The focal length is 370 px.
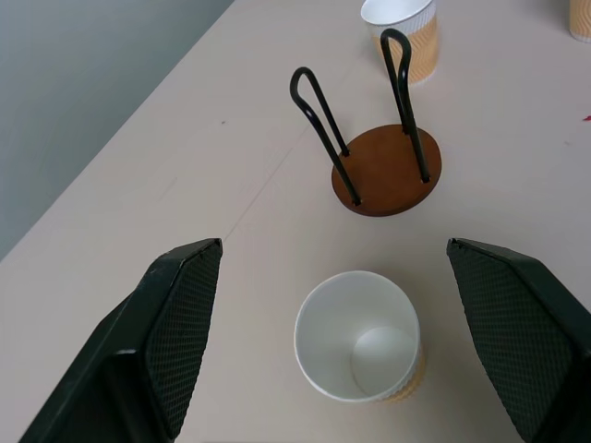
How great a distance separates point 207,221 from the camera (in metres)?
0.432

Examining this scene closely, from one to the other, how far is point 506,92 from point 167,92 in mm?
546

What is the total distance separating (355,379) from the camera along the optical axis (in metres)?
0.273

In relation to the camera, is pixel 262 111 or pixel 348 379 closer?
pixel 348 379

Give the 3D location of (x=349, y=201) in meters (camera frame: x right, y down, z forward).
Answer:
(0.052, -0.021, 0.352)

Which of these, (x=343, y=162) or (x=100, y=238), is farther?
(x=100, y=238)

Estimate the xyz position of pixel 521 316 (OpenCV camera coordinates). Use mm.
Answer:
(44, 18, 70)

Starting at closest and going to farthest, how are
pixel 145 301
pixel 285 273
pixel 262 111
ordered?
pixel 145 301
pixel 285 273
pixel 262 111

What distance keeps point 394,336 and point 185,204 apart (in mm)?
308

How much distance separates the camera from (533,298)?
6.7 centimetres

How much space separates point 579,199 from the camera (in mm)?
269

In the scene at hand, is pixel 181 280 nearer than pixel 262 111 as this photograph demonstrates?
Yes

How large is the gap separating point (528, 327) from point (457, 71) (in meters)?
0.387

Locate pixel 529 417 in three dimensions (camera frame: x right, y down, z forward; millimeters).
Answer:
(44, 37, 68)

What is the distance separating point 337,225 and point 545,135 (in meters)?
0.194

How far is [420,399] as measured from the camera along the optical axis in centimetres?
24.5

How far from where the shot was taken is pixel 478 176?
0.314 m

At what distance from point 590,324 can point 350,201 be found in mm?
293

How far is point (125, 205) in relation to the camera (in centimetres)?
52.5

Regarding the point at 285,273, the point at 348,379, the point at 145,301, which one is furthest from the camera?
the point at 285,273

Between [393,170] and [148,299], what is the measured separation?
0.313 meters

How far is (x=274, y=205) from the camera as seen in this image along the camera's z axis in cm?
40.0

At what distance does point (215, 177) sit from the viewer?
0.466 meters
